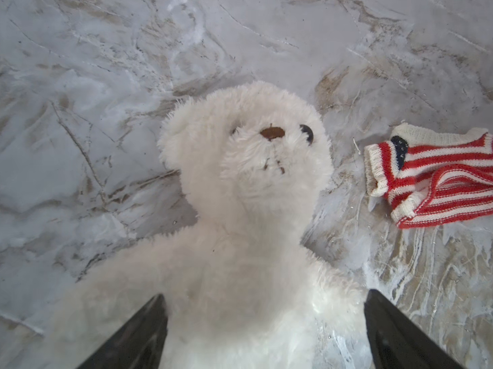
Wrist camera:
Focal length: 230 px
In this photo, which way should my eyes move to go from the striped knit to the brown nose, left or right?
left
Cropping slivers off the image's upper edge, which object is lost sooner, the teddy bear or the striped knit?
the striped knit
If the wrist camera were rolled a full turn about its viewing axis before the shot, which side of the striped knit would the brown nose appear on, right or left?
left
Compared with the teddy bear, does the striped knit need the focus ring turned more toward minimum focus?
no
